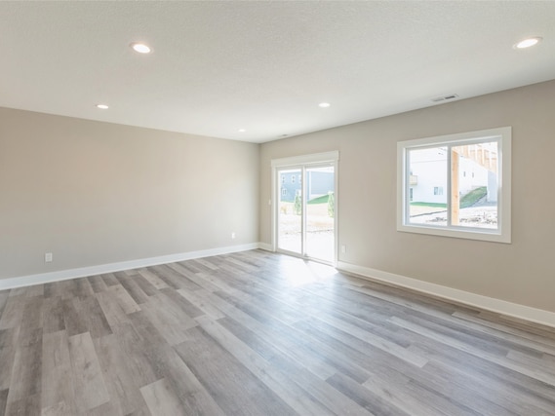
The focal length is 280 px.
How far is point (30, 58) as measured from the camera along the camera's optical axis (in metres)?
2.51

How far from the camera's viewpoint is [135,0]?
1.74 metres

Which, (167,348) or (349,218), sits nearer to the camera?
(167,348)

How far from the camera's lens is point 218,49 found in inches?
91.2

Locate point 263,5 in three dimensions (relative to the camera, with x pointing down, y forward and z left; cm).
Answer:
(-129, 178, 9)

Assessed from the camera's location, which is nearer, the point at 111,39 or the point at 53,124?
the point at 111,39

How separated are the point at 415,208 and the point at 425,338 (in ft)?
6.53

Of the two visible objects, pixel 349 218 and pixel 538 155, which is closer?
pixel 538 155

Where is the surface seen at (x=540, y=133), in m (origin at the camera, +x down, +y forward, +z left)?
(-0.79, 2.96, -2.80)

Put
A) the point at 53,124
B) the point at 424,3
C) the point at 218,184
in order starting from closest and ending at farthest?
the point at 424,3 < the point at 53,124 < the point at 218,184

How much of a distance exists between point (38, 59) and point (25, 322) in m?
2.65

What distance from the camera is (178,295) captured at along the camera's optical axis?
376cm

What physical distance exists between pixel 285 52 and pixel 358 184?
282 centimetres

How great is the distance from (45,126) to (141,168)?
1442 mm

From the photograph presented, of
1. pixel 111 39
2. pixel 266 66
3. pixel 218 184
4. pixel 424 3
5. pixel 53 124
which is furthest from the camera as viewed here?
pixel 218 184

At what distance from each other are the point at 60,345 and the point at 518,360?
3.98m

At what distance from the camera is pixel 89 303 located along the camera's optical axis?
351 cm

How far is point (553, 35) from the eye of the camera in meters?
2.09

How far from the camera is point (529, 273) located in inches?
120

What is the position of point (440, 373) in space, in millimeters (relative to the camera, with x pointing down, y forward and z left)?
(1281, 2157, -1259)

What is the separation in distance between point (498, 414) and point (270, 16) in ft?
9.76

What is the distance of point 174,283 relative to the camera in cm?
423

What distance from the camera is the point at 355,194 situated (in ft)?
15.5
